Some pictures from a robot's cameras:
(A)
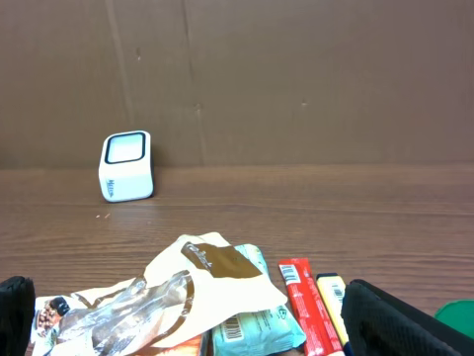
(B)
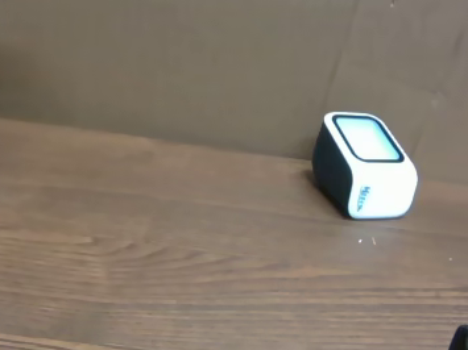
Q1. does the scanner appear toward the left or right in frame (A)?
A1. left

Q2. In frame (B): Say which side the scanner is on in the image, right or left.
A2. right

